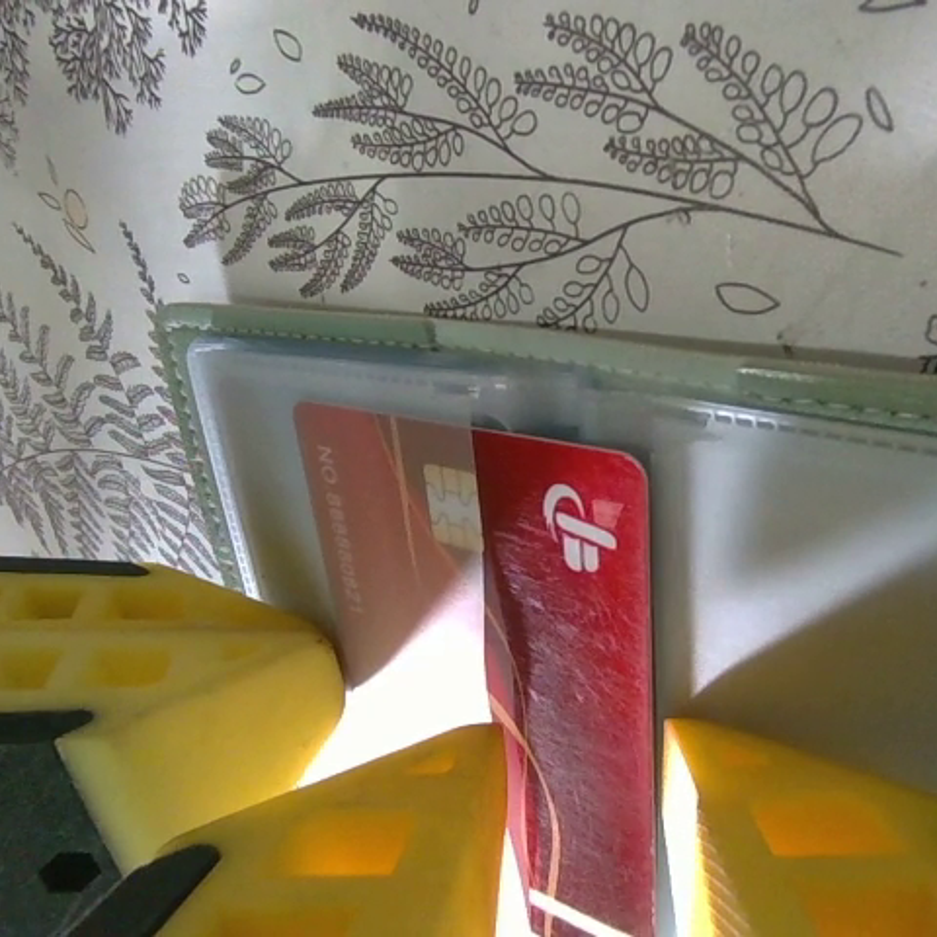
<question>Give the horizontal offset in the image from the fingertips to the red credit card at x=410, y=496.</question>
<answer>0.02 m to the left.</answer>
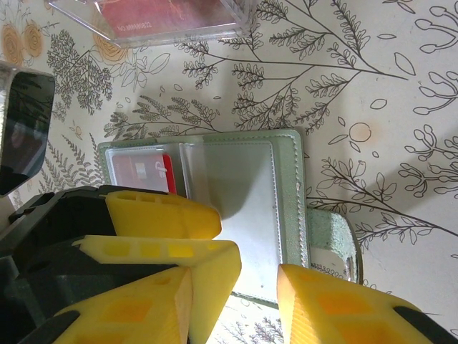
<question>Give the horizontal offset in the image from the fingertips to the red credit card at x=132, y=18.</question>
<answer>0.06 m to the left.</answer>
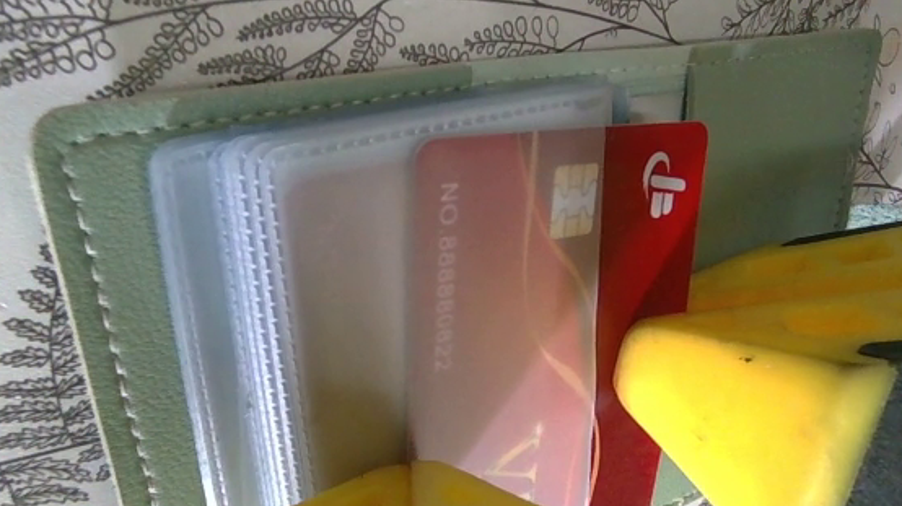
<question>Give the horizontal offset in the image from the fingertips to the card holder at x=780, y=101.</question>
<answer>0.07 m to the right.</answer>
